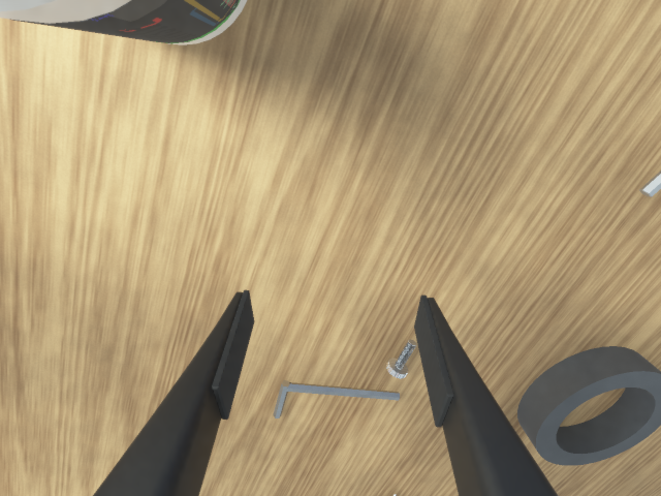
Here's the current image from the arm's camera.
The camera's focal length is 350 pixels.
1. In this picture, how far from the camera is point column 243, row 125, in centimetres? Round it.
16 centimetres
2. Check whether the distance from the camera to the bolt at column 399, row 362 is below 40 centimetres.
yes
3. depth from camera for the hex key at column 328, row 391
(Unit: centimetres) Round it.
24 centimetres
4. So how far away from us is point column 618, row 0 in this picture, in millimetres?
153 millimetres
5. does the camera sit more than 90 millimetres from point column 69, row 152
yes
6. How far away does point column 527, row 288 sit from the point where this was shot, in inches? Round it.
9 inches
